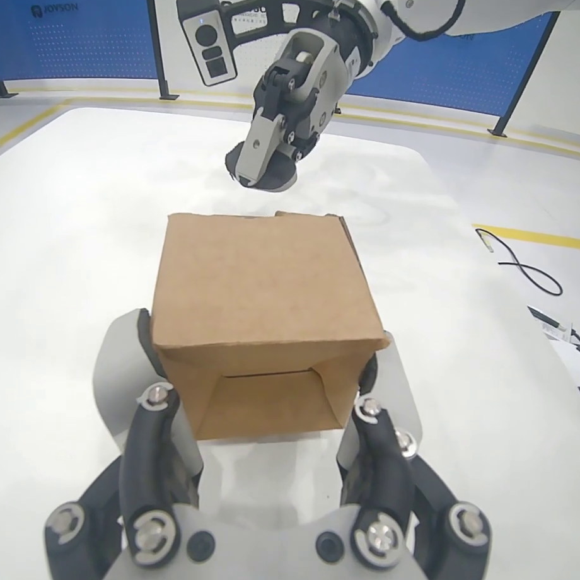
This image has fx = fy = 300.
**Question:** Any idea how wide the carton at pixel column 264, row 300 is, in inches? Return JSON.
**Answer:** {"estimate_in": 3.0}

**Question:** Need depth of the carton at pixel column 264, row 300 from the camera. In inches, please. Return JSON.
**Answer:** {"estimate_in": 4.1}

